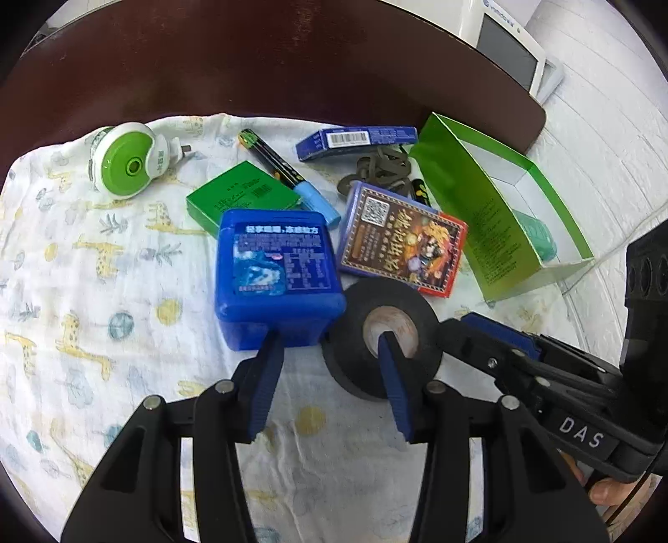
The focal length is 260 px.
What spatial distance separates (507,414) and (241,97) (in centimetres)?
28.6

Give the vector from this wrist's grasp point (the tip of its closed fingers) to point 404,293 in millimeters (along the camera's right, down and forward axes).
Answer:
(44, -22, 28)

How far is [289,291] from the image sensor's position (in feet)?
0.32

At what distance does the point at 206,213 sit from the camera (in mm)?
145

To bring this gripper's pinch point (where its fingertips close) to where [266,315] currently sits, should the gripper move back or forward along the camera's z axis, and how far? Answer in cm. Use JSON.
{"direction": "back", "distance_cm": 3.7}

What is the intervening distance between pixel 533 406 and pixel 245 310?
11.5cm

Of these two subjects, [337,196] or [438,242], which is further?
[337,196]

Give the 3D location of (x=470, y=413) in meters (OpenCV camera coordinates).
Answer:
(0.044, 0.046, 0.066)

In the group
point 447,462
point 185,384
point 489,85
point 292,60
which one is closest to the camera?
point 447,462

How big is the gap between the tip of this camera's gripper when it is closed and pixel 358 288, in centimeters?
3.5

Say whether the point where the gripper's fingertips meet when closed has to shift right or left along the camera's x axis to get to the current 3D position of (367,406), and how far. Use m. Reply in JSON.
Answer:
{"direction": "right", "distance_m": 0.019}

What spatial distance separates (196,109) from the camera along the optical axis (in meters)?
0.18

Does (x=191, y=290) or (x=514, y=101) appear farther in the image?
(x=514, y=101)

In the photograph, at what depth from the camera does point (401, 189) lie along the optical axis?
19.9cm

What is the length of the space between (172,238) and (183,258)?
0.02 metres

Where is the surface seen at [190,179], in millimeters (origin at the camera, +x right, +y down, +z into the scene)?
(-120, -77, 177)

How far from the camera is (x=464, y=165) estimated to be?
210 millimetres

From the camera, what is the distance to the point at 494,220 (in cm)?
19.0

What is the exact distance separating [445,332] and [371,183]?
0.12 meters

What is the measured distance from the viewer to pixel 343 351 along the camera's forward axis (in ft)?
0.42

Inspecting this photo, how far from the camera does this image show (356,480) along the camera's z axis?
0.350 feet

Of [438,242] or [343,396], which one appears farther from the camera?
[438,242]

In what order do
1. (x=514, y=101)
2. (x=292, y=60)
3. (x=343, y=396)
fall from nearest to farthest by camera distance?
(x=343, y=396)
(x=292, y=60)
(x=514, y=101)

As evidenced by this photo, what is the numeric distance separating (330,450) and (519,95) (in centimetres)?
44.5

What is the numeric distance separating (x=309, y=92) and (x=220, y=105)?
88mm

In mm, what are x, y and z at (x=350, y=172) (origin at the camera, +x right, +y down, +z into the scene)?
(14, -97, 235)

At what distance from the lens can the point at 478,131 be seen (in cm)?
26.7
